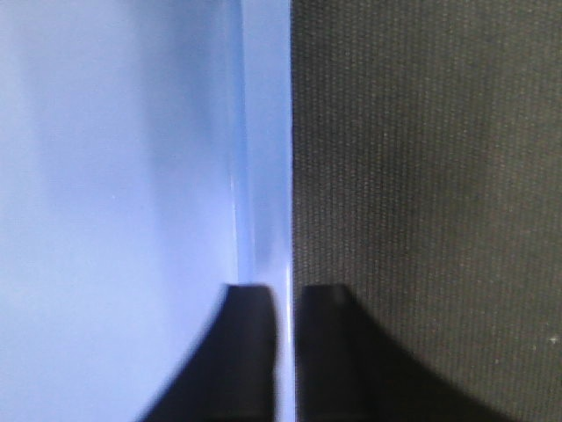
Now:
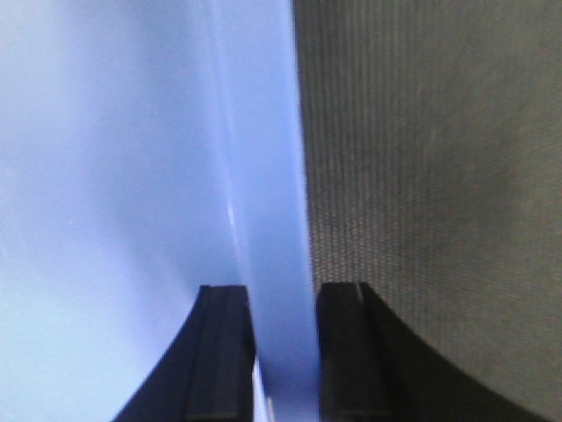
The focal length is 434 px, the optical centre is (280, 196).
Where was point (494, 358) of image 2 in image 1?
[441, 339]
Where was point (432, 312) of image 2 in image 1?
[386, 294]
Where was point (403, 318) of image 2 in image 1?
[359, 299]
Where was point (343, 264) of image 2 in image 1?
[307, 246]
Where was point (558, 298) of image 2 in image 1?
[499, 285]
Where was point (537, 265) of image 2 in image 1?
[480, 254]
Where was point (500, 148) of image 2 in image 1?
[448, 145]
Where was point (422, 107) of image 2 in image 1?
[381, 106]
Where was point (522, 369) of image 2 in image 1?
[465, 350]
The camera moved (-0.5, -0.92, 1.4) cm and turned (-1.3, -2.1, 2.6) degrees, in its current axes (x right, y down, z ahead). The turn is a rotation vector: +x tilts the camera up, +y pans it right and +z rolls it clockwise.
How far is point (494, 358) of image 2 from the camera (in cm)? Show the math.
Same point in image 1: (441, 339)
Lens distortion: small
With the camera's turn undone = (441, 339) rotated by (1.3, 2.1, -2.6) degrees = (464, 322)
Parallax in y = 322 - 358 = -36 px
Pixels from centre = 322 - 196 = 126 px
Depth = (focal length * move down - pixels from centre * move ahead) / parallax = (434 * (-0.92) - 126 * 1.4) / (-36) = (-399.28 - 176.4) / (-36) = -575.68 / (-36) = 16.0 cm
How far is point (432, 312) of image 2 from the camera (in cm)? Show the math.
Same point in image 1: (386, 294)
Lens distortion: small
With the camera's turn undone = (386, 294) rotated by (1.3, 2.1, -2.6) degrees = (407, 279)
Parallax in y = 279 - 312 = -33 px
Pixels from centre = 279 - 196 = 83 px
Depth = (focal length * move down - pixels from centre * move ahead) / parallax = (434 * (-0.92) - 83 * 1.4) / (-33) = (-399.28 - 116.2) / (-33) = -515.48 / (-33) = 15.6 cm
